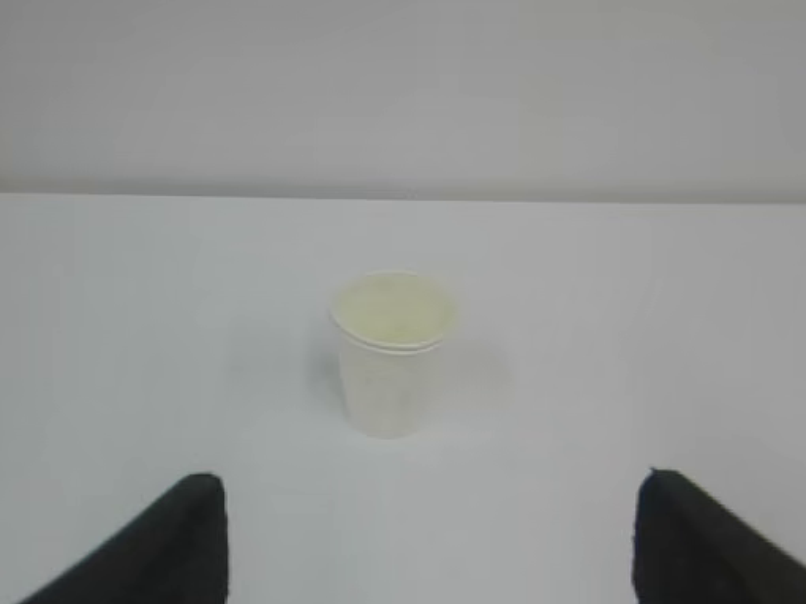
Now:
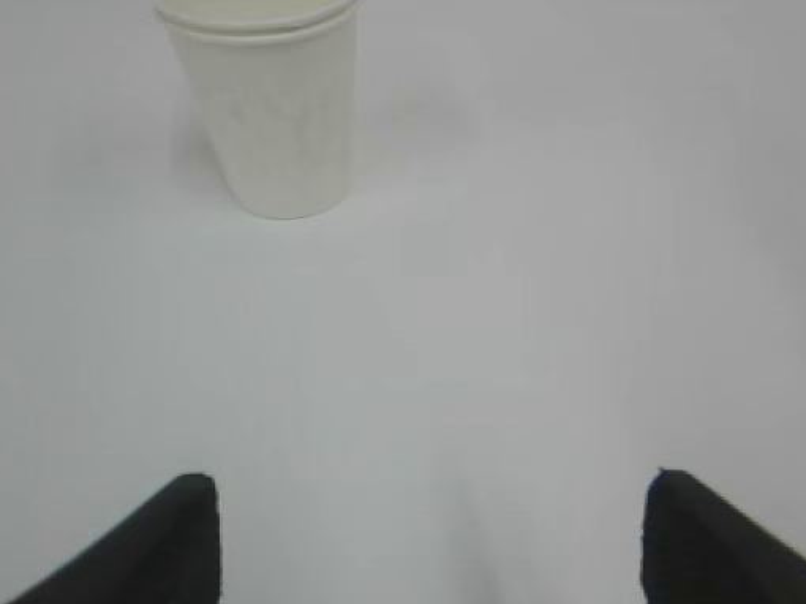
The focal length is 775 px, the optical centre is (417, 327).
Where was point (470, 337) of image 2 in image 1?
[489, 554]
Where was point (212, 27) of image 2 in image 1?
[363, 341]
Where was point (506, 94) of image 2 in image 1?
[534, 352]
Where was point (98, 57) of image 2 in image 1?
[250, 271]
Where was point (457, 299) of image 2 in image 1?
[484, 523]
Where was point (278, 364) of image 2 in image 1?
[367, 554]
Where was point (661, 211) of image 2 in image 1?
[626, 474]
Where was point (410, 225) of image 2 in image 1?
[458, 456]
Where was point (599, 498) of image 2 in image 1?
out of view
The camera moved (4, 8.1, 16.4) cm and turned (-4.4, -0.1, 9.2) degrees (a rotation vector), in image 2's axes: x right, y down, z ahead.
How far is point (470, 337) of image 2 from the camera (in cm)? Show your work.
Match in image 1: (489, 554)
Lens distortion: small
With the camera's turn undone = (489, 554) rotated by (4.4, 0.1, -9.2) degrees = (519, 477)
Disparity in y = 477 - 337 = 140 px
Pixels from centre = 477 - 327 = 150 px
Depth = (focal length * move down - pixels from centre * move ahead) / disparity = (775 * 8.1 - 150 * 16.4) / 140 = (6277.5 - 2460) / 140 = 3817.5 / 140 = 27.3 cm
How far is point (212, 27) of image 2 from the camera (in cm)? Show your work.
Match in image 1: (363, 341)
Lens distortion: small
With the camera's turn undone = (363, 341) rotated by (4.4, 0.1, -9.2) degrees = (362, 290)
Disparity in y = 290 - 27 = 263 px
Pixels from centre = 290 - 327 = -37 px
Depth = (focal length * move down - pixels from centre * move ahead) / disparity = (775 * 8.1 - (-37) * 16.4) / 263 = (6277.5 - (-606.8)) / 263 = 6884.3 / 263 = 26.2 cm
